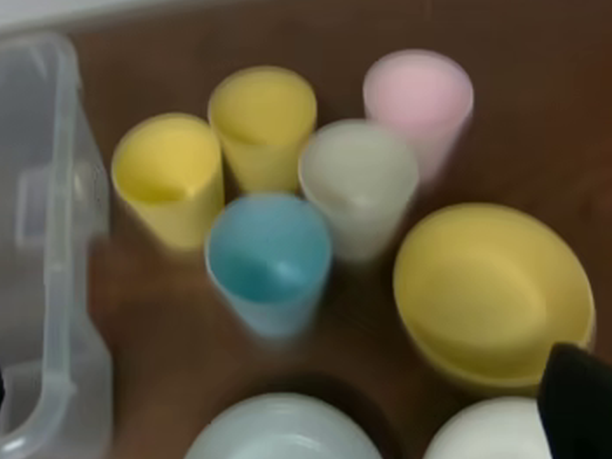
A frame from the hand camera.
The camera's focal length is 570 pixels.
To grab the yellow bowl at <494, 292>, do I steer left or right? Right.
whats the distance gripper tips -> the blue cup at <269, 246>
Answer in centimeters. 28 centimeters.
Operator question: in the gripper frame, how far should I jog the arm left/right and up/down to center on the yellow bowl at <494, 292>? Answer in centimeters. Right 16 centimeters, down 17 centimeters.
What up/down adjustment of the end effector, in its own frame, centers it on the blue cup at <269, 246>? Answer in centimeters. Down 13 centimeters.
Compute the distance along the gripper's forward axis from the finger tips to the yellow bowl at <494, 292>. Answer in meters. 0.26 meters.
